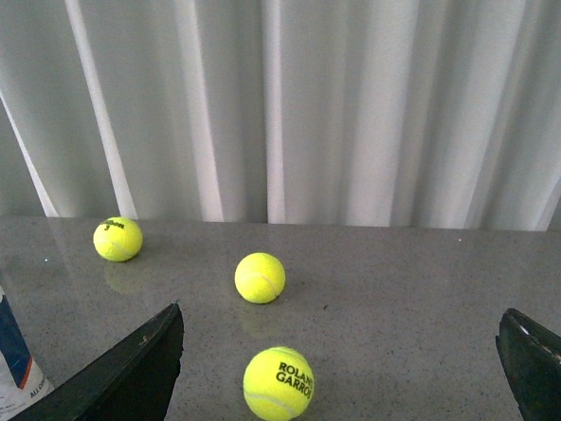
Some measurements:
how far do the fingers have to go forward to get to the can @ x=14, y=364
135 millimeters
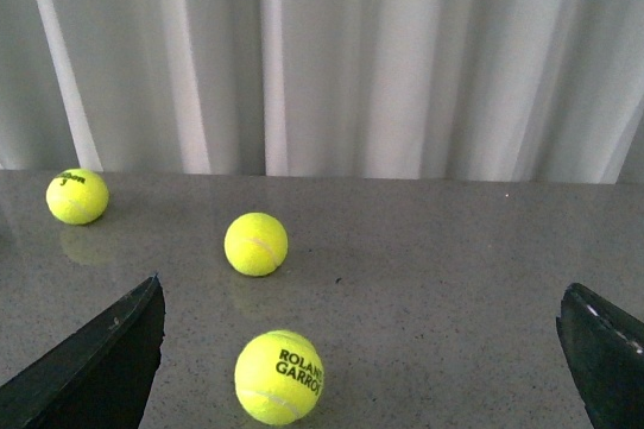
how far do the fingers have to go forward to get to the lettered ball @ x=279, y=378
148 millimeters
